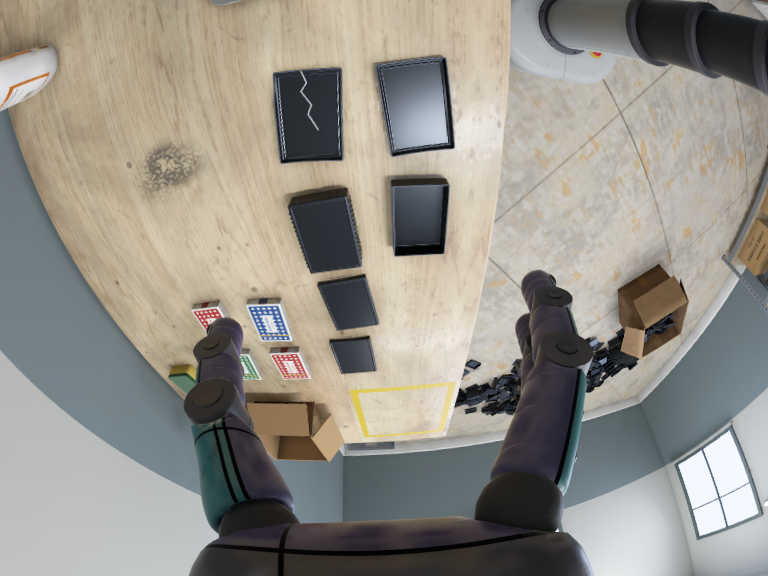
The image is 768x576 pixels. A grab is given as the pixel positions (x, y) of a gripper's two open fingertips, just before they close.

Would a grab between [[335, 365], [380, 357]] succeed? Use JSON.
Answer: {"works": true}

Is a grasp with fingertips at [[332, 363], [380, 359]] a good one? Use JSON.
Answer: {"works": true}

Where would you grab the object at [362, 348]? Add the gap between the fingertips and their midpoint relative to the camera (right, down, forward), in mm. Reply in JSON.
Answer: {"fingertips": [[330, 357], [380, 353]], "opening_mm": 90, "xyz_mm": [-52, 121, 555]}

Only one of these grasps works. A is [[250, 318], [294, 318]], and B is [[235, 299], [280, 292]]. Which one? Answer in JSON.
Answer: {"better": "A", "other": "slips"}

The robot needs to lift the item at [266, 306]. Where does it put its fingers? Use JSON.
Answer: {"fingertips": [[244, 305], [297, 325]]}

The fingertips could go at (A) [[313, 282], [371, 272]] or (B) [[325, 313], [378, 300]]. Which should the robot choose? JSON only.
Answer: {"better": "B", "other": "off_balance"}

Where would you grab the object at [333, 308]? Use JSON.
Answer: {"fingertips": [[321, 308], [380, 298]]}

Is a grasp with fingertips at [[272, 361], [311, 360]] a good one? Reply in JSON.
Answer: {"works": true}

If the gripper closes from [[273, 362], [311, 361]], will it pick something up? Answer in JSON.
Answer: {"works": true}

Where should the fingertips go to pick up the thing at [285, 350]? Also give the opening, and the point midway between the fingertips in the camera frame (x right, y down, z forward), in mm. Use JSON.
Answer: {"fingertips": [[261, 347], [310, 350]], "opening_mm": 89, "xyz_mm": [-173, 108, 534]}

